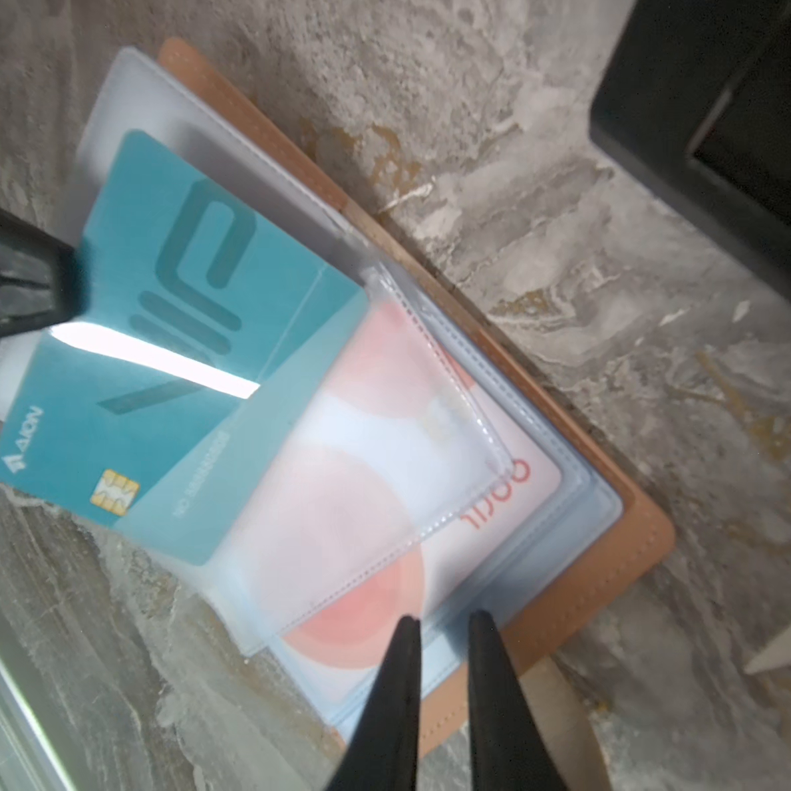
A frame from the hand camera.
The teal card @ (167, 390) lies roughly 7.9 cm from the fingertips.
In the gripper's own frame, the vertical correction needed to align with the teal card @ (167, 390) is 4.1 cm up.
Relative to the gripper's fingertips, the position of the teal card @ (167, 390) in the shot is higher.
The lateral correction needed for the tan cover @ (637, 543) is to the right.
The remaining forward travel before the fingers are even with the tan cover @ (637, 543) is 0.6 cm.
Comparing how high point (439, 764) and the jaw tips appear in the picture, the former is lower.
